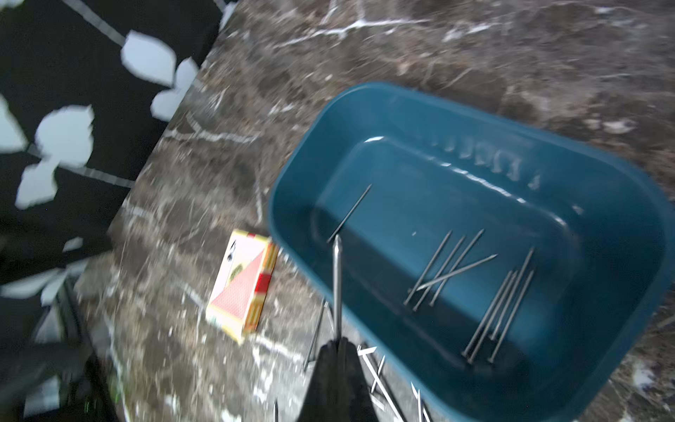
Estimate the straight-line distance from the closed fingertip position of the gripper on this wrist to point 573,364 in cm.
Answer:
13.7

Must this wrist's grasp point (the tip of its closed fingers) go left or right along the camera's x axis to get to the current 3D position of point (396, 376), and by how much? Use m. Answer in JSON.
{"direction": "right", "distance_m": 0.052}

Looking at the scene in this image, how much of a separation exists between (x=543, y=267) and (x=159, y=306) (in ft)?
1.532

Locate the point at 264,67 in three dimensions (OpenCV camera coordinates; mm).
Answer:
(-121, -241, 409)

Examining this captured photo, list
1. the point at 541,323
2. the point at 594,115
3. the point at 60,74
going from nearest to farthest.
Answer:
1. the point at 541,323
2. the point at 594,115
3. the point at 60,74

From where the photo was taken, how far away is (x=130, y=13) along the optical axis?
44.2 cm

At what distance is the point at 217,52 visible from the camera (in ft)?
1.627

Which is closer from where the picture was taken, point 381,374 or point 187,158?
point 381,374

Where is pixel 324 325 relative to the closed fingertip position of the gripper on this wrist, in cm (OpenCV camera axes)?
(-1.1, 5.3, 14.6)

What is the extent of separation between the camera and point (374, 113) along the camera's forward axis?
9.46 inches

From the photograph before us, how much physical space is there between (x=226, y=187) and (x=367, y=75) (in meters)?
0.252

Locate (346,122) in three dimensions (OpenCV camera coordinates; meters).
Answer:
(0.012, -0.091, 0.247)

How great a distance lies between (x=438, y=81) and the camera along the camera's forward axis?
260mm

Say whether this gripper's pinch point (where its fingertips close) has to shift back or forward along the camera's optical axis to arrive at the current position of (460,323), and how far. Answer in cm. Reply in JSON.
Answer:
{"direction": "forward", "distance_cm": 9.6}

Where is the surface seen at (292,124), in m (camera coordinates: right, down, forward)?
(-0.061, -0.124, 0.341)

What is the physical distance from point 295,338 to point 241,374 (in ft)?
0.262

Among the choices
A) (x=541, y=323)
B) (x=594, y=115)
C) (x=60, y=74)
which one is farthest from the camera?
(x=60, y=74)

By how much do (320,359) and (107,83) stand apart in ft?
2.083

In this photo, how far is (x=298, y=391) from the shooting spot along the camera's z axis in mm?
234

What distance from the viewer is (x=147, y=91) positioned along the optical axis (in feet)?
1.636

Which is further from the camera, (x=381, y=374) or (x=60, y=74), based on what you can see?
(x=60, y=74)

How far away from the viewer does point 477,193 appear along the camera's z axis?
8.34 inches

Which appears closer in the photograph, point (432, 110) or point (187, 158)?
point (432, 110)

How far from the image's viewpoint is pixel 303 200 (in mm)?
263

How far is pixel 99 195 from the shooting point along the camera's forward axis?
0.503 meters

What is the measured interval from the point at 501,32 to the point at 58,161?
72.4 centimetres

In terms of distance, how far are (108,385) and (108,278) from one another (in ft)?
0.570
